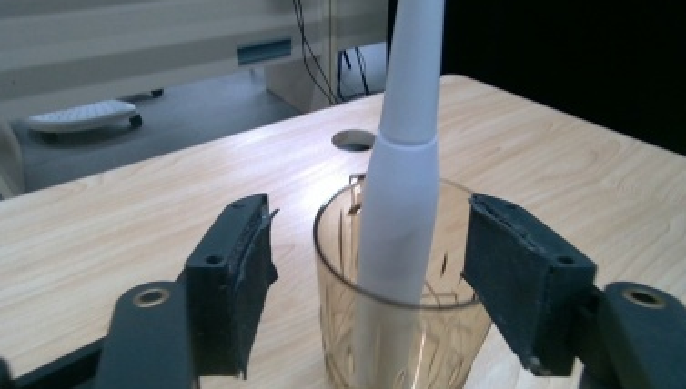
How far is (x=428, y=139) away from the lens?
0.346ft

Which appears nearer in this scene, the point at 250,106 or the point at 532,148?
the point at 532,148

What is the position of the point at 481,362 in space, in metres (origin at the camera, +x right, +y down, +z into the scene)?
(0.075, 0.092, 0.216)

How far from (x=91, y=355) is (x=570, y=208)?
0.352 meters

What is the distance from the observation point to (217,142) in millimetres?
405

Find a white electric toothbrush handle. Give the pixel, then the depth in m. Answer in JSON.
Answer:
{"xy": [403, 193], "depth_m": 0.111}

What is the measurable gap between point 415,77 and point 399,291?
0.232ft

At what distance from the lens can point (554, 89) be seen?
1120 millimetres

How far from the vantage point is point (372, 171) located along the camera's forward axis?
0.377 feet

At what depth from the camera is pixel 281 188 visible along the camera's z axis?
34.5cm

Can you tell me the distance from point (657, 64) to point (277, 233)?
101.6 centimetres

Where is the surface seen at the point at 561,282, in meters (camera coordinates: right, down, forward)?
(0.039, 0.016, 0.071)

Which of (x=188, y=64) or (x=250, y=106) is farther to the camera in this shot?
(x=250, y=106)

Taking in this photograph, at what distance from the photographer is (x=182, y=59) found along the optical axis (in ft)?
4.003

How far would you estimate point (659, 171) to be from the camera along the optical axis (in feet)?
1.240

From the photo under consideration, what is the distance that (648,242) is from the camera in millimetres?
298

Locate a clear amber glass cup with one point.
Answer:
(403, 329)

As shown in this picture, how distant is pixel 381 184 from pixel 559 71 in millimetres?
1180

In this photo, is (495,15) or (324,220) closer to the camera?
(324,220)

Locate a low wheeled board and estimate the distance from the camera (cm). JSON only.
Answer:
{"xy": [82, 117], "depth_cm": 148.7}
